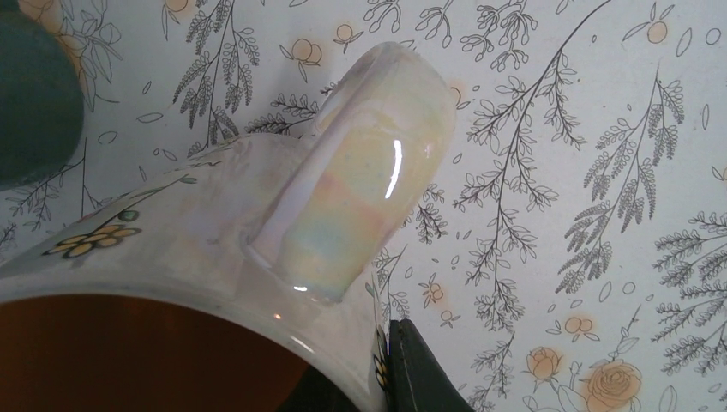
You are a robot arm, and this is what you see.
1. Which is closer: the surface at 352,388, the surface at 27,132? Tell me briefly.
The surface at 352,388.
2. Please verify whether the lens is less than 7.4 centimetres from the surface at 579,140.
no
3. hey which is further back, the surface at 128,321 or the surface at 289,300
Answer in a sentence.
It's the surface at 128,321.
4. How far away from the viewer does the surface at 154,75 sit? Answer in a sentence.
I'd say 17.2 centimetres.
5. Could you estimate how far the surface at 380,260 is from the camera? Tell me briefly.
18.7 centimetres or so.
